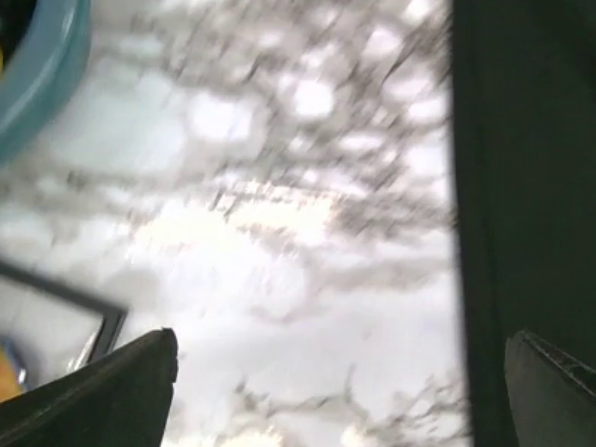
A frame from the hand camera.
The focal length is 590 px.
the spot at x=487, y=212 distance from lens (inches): 11
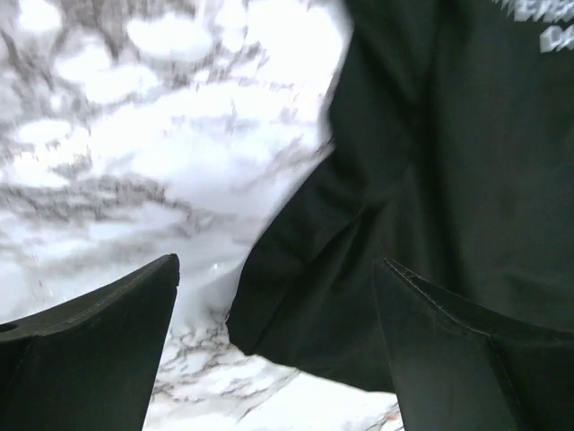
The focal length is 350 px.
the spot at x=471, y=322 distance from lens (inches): 3
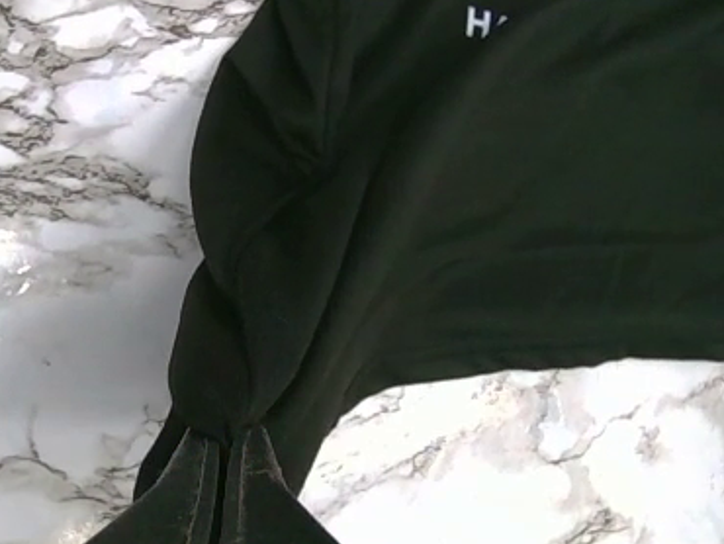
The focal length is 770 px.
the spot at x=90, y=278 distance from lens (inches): 10
